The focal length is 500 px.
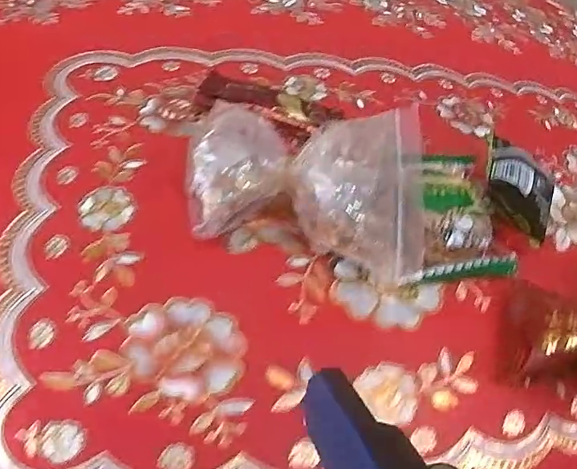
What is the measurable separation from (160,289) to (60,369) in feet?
0.18

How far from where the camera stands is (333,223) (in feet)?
0.71

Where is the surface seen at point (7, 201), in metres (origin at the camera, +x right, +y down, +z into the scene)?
(-0.139, -0.017, 0.217)

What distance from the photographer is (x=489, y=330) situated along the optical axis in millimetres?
229

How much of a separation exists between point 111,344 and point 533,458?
199mm

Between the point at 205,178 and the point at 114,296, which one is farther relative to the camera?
the point at 205,178

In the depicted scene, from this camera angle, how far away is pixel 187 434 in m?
0.17

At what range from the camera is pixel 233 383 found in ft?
0.62

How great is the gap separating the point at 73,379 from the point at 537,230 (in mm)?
246

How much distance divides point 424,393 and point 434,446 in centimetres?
2.4

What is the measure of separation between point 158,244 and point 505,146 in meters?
0.20

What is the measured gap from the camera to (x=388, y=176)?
22.7cm

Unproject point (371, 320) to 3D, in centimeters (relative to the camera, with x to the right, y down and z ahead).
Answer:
(3.8, 3.8, 21.9)

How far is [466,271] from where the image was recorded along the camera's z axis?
9.31 inches

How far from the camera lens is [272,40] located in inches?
13.35

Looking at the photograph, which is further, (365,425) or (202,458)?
(202,458)

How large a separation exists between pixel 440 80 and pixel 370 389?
24.6 centimetres

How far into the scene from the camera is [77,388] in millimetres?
173

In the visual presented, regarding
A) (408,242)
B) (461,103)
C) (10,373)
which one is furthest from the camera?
(461,103)

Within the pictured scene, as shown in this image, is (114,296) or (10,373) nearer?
(10,373)

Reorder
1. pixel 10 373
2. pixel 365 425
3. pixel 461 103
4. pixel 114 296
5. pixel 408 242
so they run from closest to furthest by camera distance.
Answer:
1. pixel 365 425
2. pixel 10 373
3. pixel 114 296
4. pixel 408 242
5. pixel 461 103

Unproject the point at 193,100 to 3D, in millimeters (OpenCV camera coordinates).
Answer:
(-53, -79, 279)

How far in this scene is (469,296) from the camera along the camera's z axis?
0.780 feet
